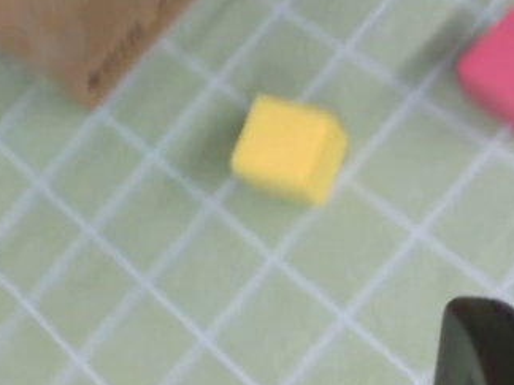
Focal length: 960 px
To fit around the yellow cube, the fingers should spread 0.049m.
